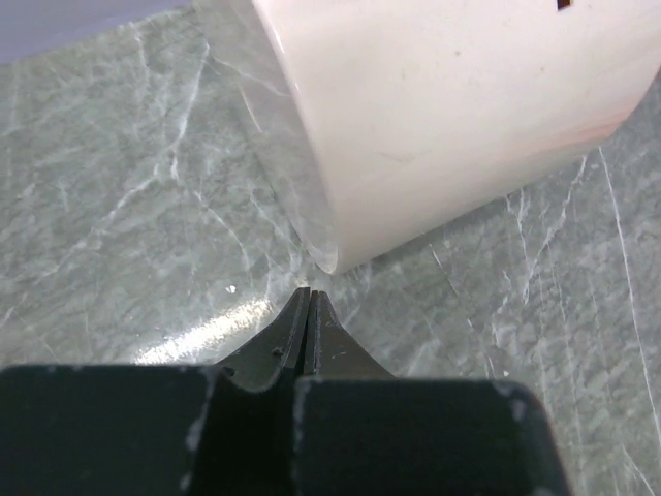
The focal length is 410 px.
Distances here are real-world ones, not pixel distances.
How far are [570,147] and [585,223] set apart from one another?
24.6 cm

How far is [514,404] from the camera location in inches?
1.26

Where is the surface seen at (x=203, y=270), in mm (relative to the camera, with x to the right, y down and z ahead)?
(-108, 17, 349)

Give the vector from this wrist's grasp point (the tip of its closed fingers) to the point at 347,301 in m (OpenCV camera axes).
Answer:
(0.022, 0.027, 0.209)

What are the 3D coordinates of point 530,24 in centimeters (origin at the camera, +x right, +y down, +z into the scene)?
(7.3, -8.2, 14.5)

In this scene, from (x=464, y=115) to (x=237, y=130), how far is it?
266mm

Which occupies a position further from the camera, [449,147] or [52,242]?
[52,242]

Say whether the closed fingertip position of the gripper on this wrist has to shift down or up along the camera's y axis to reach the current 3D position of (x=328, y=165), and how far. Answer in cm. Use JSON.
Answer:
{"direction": "up", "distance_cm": 4.8}

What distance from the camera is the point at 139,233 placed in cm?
34.8

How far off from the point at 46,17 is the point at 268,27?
35.0 centimetres

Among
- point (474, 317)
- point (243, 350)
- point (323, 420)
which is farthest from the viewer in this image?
point (474, 317)

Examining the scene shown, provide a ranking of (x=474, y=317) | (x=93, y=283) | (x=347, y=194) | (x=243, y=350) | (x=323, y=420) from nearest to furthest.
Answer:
(x=323, y=420)
(x=243, y=350)
(x=347, y=194)
(x=93, y=283)
(x=474, y=317)

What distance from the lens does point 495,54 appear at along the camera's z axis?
5.71 inches

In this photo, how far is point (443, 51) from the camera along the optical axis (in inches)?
5.49

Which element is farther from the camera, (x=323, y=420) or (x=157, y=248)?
(x=157, y=248)

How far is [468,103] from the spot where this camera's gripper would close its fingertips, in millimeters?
93

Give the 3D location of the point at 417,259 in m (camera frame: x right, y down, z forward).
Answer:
(0.081, 0.008, 0.371)

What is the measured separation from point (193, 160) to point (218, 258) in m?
0.09

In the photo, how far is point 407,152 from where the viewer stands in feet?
0.50

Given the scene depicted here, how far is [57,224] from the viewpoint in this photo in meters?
0.34

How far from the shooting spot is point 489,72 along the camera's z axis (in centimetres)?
14.7

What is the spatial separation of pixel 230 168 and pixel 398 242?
0.674ft

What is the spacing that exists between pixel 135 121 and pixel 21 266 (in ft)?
0.51

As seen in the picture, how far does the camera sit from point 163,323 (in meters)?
0.34

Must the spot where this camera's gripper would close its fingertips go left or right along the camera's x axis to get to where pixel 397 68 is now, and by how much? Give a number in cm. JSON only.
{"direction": "right", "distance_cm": 2.9}

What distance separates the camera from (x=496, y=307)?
0.37m

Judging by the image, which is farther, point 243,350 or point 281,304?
point 281,304
